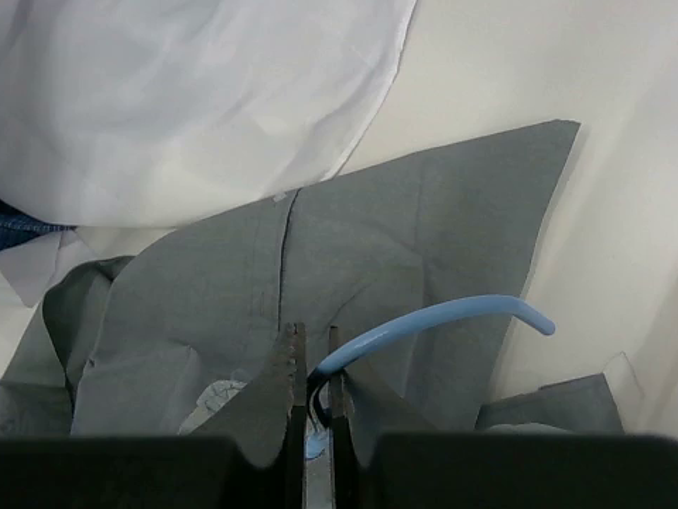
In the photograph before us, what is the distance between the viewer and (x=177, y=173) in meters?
0.49

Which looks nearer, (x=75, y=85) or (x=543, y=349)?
(x=543, y=349)

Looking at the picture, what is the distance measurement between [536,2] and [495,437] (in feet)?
1.78

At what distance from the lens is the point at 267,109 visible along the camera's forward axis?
0.49 m

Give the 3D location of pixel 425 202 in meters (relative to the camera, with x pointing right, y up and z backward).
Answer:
(0.073, 0.043, -0.470)

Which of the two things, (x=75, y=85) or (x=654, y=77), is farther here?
(x=75, y=85)

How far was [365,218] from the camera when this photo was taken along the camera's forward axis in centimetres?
46.6

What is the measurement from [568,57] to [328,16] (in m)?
0.21

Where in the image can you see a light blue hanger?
(434, 320)

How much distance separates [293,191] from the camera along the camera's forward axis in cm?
48.0

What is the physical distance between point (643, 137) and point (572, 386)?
8.18 inches

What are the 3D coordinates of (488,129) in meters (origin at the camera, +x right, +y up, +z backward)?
(0.127, 0.107, -0.477)

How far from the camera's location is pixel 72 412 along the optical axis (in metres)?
0.45

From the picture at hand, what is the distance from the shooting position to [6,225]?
0.52 metres

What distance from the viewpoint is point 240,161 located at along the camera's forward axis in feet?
1.59

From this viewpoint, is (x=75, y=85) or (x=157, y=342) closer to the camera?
(x=157, y=342)

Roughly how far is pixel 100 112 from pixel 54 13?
0.11 meters

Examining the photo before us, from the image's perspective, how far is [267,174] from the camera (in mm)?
483
